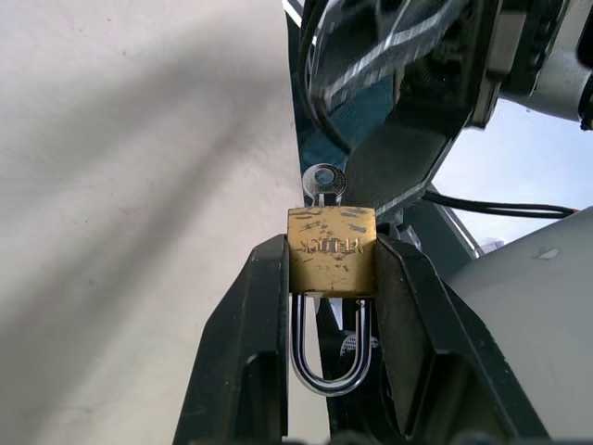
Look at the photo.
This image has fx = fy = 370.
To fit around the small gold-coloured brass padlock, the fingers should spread 0.022 m.
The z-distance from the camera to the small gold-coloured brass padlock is 0.097 m.
